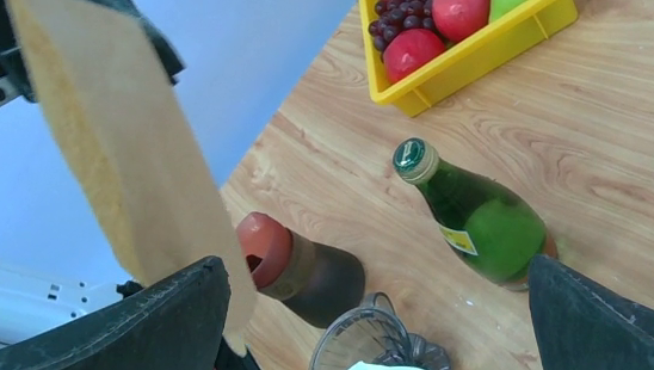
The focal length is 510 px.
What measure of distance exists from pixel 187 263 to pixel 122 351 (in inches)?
2.87

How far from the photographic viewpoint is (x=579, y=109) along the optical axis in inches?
18.53

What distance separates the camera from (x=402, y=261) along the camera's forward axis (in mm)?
531

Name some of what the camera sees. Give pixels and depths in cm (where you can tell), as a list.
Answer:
- red lid (266, 239): 49.4 cm
- empty clear glass dripper (368, 335)
- green bottle (475, 222): 35.0 cm

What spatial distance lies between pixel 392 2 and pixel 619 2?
0.28m

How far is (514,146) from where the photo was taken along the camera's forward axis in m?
0.50

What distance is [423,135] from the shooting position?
60.2 cm

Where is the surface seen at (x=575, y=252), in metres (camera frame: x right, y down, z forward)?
(0.209, 0.056, 0.408)

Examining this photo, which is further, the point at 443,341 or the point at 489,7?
the point at 489,7

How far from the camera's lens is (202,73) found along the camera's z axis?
0.84 m

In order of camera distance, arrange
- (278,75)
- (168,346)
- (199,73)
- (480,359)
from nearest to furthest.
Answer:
(168,346) < (480,359) < (199,73) < (278,75)

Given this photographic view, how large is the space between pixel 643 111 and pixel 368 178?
1.022 feet

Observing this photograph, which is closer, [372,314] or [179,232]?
[179,232]

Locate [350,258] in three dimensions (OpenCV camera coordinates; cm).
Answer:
(2.7, 8.1, 56.0)

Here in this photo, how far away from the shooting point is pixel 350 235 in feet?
1.98

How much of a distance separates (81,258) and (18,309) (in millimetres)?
376

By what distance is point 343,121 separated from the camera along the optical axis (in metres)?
0.73

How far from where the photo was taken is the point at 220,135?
89.3 cm
